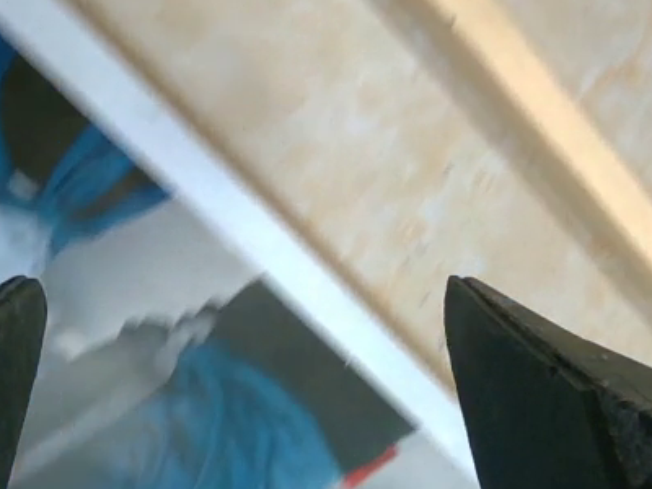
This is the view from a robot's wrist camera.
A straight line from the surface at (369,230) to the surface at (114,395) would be 9.9 cm long.
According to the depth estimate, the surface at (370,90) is 22.2 cm from the camera.
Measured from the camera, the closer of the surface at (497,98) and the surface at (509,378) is the surface at (509,378).
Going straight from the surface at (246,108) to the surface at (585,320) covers 15.7 cm.
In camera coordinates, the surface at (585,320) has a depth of 28.2 cm.
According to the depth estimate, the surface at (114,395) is 22.5 cm from the camera.
